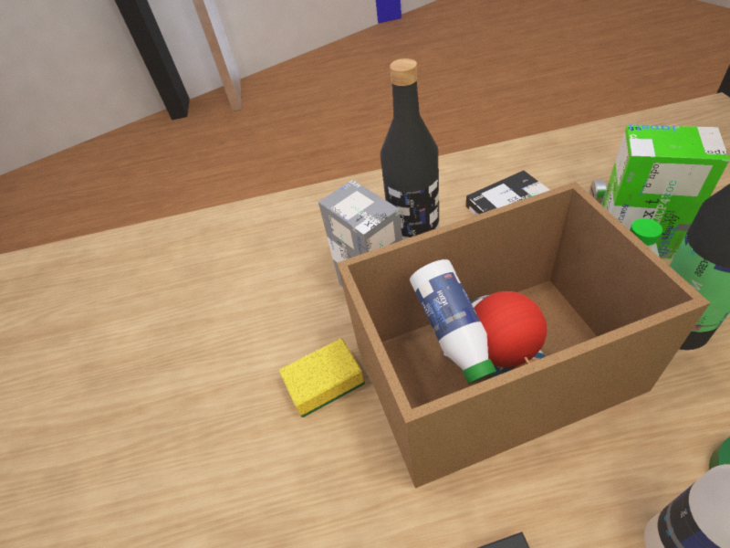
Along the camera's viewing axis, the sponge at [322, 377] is 0.586 m out.
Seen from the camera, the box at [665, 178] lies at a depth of 0.591 m.
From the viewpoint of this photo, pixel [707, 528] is 0.358 m away.
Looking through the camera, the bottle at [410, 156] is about 0.586 m away.
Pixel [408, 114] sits 0.561 m from the camera.
